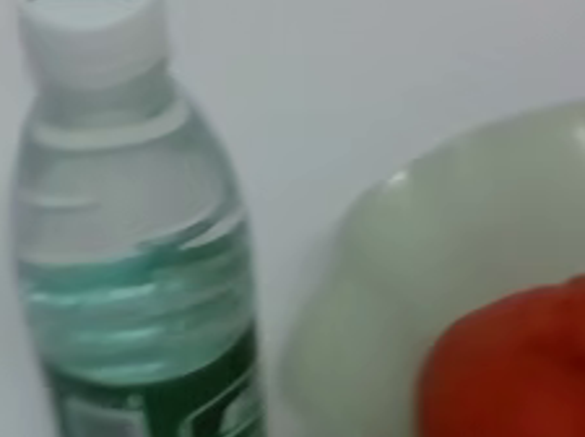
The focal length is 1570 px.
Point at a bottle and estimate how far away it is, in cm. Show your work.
Pixel: (128, 222)
Edges: (18, 272), (249, 252)
Span in pixels = √((249 - 18)² + (272 - 252)²) = 232 px
Actual span ≈ 5.6 cm
Depth = focal length · actual span / span in pixels = 1570 · 5.6 / 232 = 37.9 cm
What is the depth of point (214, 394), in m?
0.396
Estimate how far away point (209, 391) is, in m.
0.395
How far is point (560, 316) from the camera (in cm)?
40.9
